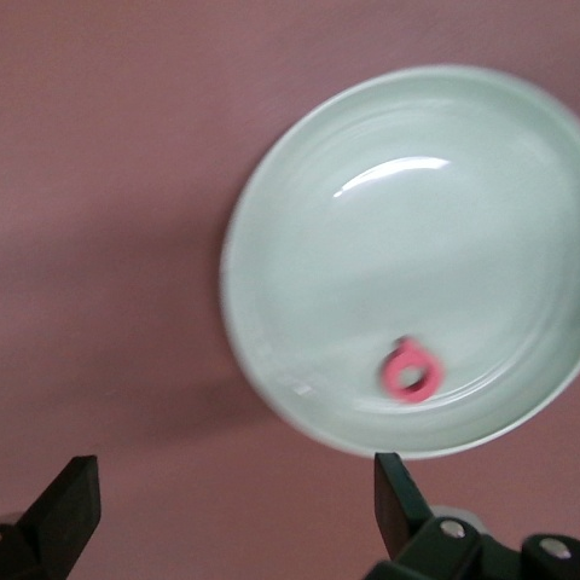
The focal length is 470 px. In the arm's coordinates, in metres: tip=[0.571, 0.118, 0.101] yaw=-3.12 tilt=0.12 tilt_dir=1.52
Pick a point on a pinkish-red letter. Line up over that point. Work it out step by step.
Pinkish-red letter: at (410, 371)
Spot straight below the gripper: (245, 371)
Error right in the image ≈ 0.092 m
Error up in the image ≈ -0.011 m
Image right, in the arm's axes = (cos(yaw), sin(yaw)) = (cos(-3.12), sin(-3.12)) = (-1.000, -0.022)
Image up, in the arm's axes = (-sin(yaw), cos(yaw)) = (0.022, -1.000)
Move = error right × image right + error up × image up = 0.092 × (-1.000, -0.022) + (-0.011) × (0.022, -1.000) = (-0.092, 0.009) m
New position = tip + move = (0.571, 0.118) + (-0.092, 0.009) = (0.479, 0.127) m
Length of the move = √((-0.092)² + 0.009²) = 0.092 m
Lined up already (within 0.02 m)? 0.092 ≥ 0.02, so no
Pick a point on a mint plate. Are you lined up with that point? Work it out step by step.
Mint plate: at (277, 242)
Spot straight below the gripper: (245, 371)
Error right in the image ≈ 0.016 m
Error up in the image ≈ 0.064 m
Image right, in the arm's axes = (cos(yaw), sin(yaw)) = (cos(-3.12), sin(-3.12)) = (-1.000, -0.022)
Image up, in the arm's axes = (-sin(yaw), cos(yaw)) = (0.022, -1.000)
Move = error right × image right + error up × image up = 0.016 × (-1.000, -0.022) + 0.064 × (0.022, -1.000) = (-0.015, -0.064) m
New position = tip + move = (0.571, 0.118) + (-0.015, -0.064) = (0.556, 0.054) m
Length of the move = √((-0.015)² + (-0.064)²) = 0.066 m
Lined up (within 0.02 m)? 0.066 ≥ 0.02, so no
